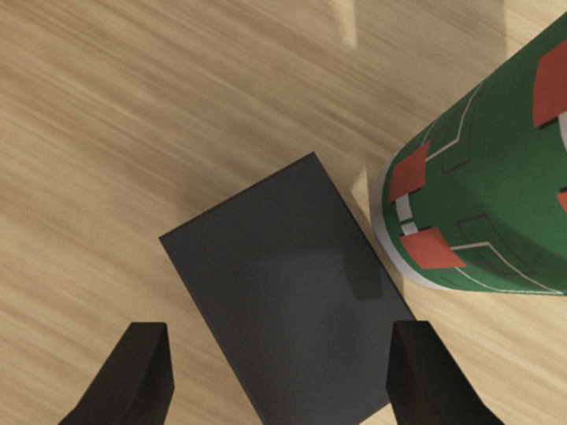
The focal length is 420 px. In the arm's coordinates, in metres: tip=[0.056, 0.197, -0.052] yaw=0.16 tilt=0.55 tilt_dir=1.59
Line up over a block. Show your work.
Block: pixel (293, 297)
Spot straight below the gripper: (272, 342)
Gap right in the picture ≈ 0.006 m
Gap up in the picture ≈ 0.013 m
Picture right, in the arm's axes = (cos(yaw), sin(yaw)) = (cos(0.16), sin(0.16)) = (0.987, 0.159)
Picture up, in the arm's axes = (-sin(yaw), cos(yaw)) = (-0.159, 0.987)
Move = gap right × picture right + gap up × picture up = 0.006 × (0.987, 0.159) + 0.013 × (-0.159, 0.987) = (0.004, 0.014) m
Goal = tip + move = (0.056, 0.197) + (0.004, 0.014) = (0.060, 0.211) m
Length of the move = √(0.004² + 0.014²) = 0.015 m
Lined up to begin with (within 0.02 m)? 0.015 < 0.02, so yes
